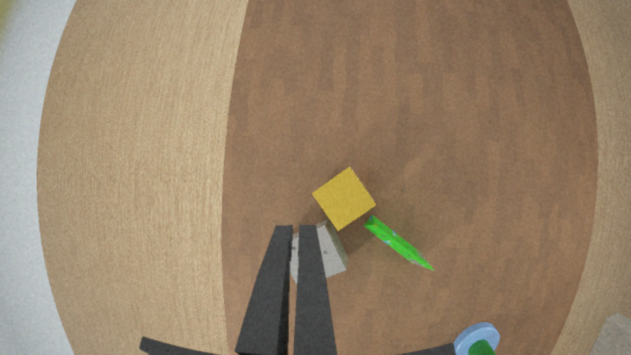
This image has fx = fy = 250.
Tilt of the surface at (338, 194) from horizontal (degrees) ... 0
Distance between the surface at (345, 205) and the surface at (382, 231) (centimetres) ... 5.4
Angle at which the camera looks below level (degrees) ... 80
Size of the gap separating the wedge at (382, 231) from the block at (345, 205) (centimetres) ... 1.6
